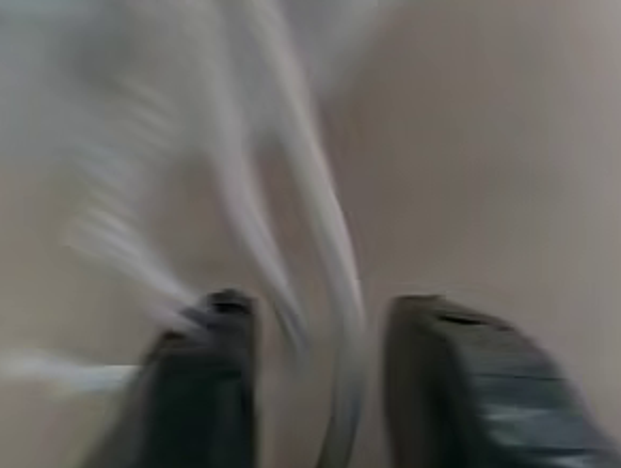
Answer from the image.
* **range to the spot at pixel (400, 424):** 0.08 meters
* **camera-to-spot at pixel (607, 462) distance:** 0.07 meters
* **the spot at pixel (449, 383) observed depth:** 0.08 meters
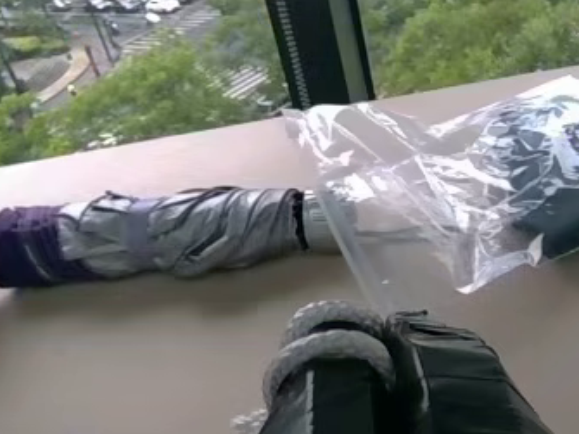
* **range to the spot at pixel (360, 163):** 0.35 meters
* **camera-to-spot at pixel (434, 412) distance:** 0.07 meters
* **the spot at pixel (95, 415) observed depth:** 0.30 meters
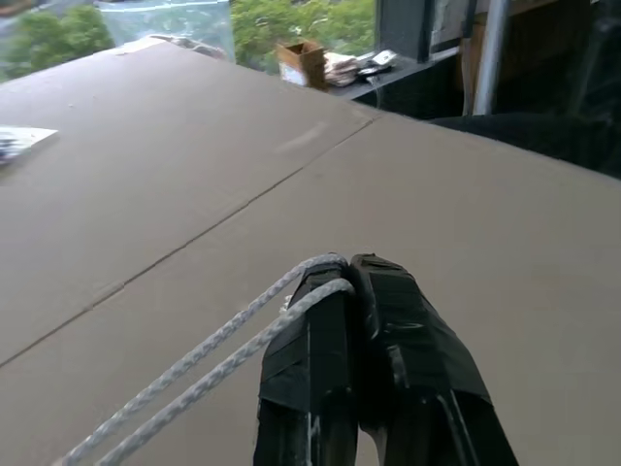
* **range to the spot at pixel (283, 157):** 0.29 meters
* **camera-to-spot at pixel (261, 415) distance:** 0.06 meters
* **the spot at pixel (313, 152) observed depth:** 0.29 meters
